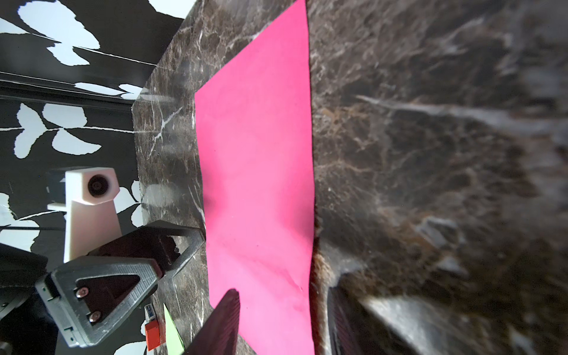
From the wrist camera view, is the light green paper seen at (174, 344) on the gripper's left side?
Yes
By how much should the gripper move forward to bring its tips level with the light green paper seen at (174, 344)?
151 millimetres forward.
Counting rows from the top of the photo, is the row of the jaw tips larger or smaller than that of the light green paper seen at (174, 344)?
Smaller.
